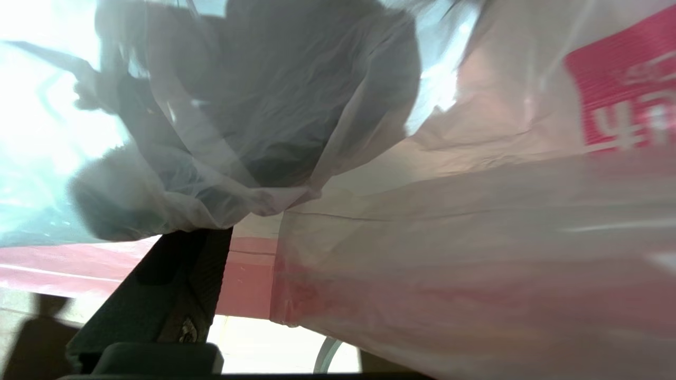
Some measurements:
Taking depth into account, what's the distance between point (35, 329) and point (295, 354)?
27.8 centimetres.
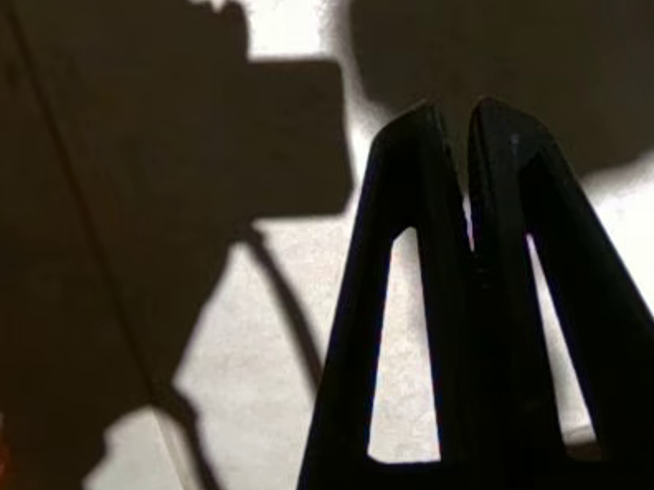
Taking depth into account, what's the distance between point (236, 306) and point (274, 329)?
1.7 centimetres.
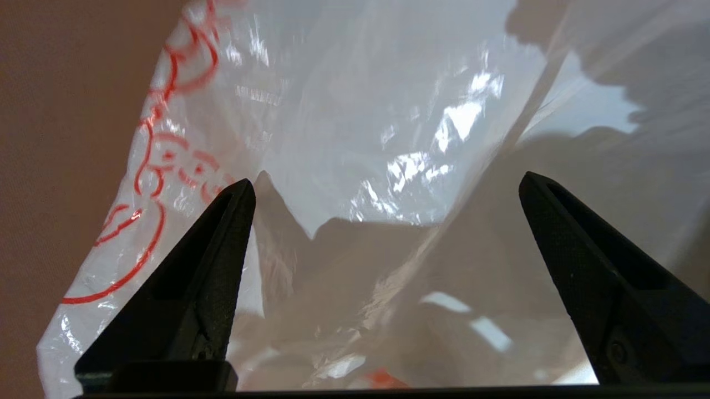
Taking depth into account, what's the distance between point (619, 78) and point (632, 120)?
2.2 centimetres.
